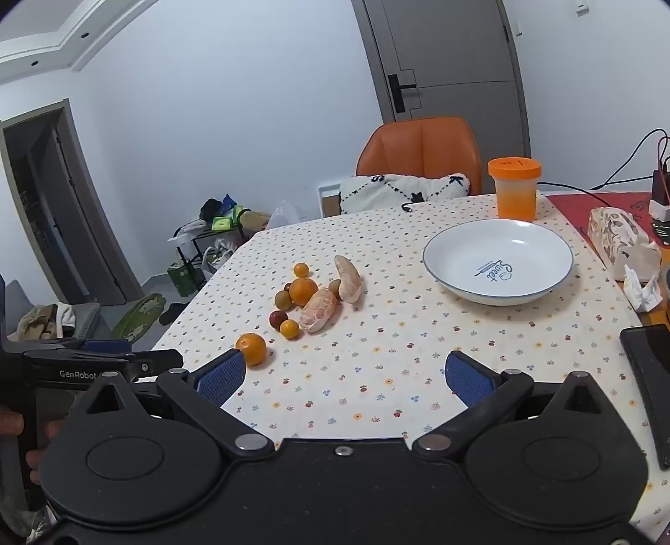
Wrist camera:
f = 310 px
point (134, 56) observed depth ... 1.5m
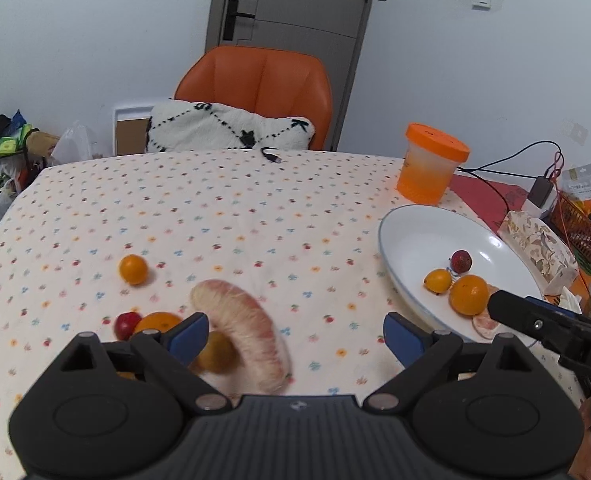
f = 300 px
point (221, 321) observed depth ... 0.2m
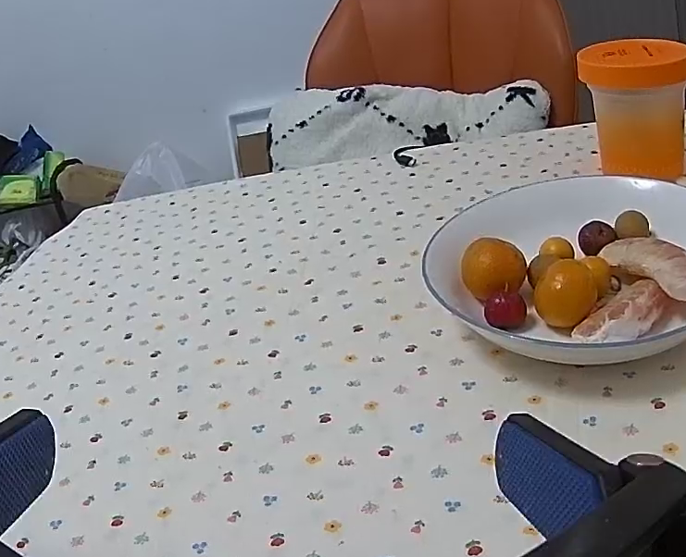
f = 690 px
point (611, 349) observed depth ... 0.3m
